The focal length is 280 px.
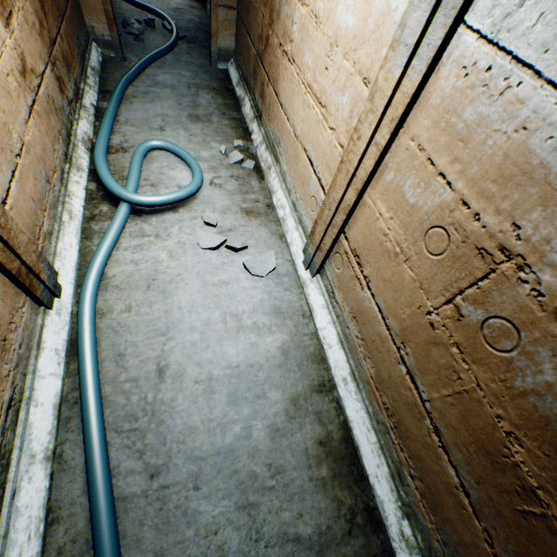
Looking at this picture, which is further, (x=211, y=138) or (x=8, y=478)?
(x=211, y=138)

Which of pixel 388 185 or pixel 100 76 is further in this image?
pixel 100 76

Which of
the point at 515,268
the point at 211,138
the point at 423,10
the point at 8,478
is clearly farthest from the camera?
the point at 211,138

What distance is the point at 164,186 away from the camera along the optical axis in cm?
245

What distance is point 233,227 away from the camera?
92.4 inches

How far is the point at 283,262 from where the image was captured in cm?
225

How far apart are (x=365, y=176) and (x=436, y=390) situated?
998 millimetres

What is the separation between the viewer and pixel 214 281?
203 centimetres

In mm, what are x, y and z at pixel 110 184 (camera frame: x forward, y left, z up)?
(2119, 1275, 719)

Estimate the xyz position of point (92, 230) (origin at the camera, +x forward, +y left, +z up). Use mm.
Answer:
(2068, 1380, 359)

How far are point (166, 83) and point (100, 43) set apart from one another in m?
0.90

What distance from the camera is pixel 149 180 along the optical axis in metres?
2.45

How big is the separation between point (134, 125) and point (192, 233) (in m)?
1.54

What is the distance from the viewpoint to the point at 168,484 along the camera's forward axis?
1.37 metres

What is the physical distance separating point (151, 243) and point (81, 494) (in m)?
1.51

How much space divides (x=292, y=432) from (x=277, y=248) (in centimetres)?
135

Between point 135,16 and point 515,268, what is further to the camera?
point 135,16

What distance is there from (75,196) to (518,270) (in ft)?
8.63

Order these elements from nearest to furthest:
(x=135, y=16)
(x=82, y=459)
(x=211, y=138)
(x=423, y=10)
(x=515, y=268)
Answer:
1. (x=515, y=268)
2. (x=423, y=10)
3. (x=82, y=459)
4. (x=211, y=138)
5. (x=135, y=16)

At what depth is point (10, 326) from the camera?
1.27m

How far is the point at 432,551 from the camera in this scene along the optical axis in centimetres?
126

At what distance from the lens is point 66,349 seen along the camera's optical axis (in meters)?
1.58

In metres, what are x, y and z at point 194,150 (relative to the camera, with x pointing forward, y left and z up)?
(2.79, 0.84, 1.28)
